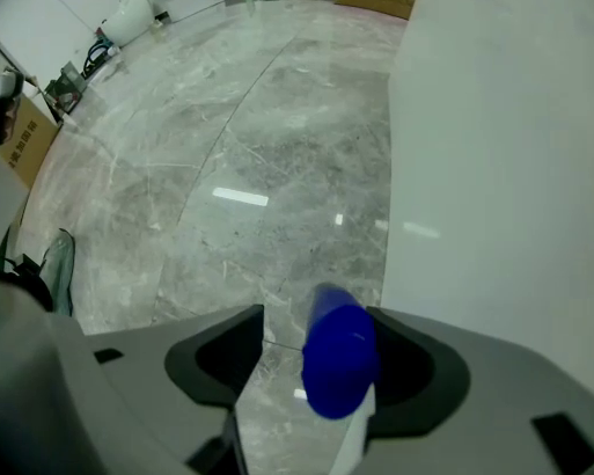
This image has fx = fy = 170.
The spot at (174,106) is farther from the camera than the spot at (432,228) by 0.099 meters.
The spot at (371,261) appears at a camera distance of 0.233 meters.
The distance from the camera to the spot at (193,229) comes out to 0.262 meters.
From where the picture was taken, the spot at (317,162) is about 0.266 meters away.
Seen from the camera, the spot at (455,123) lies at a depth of 0.258 meters.
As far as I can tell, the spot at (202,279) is 0.247 meters from the camera.
